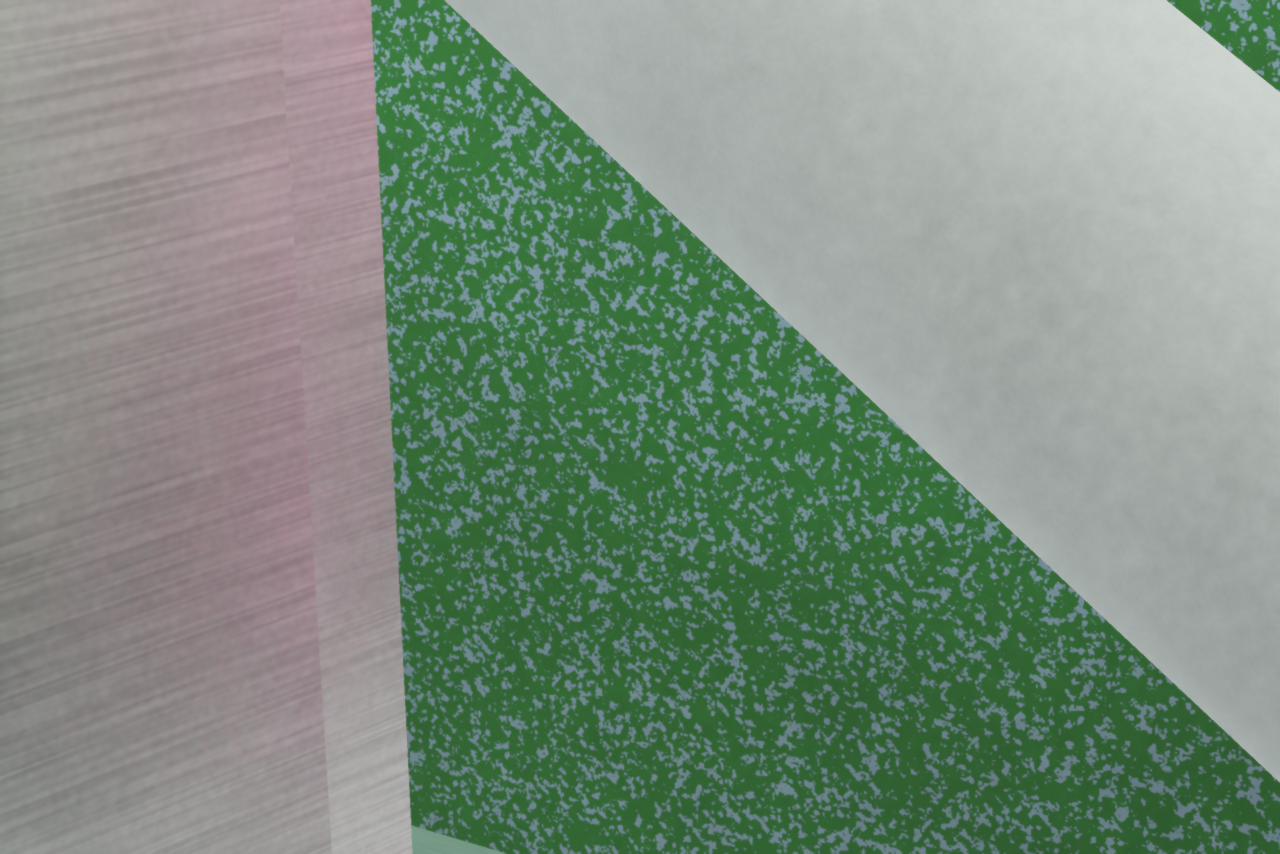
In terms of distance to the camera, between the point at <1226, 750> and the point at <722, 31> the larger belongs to the point at <1226, 750>.
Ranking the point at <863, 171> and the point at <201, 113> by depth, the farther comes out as the point at <863, 171>.
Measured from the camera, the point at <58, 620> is 22 cm away.
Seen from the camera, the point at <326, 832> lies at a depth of 25 cm.
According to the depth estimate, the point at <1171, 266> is 31 cm from the camera.
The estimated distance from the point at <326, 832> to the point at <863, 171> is 12 cm.
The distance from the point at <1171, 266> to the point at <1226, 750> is 38 cm.
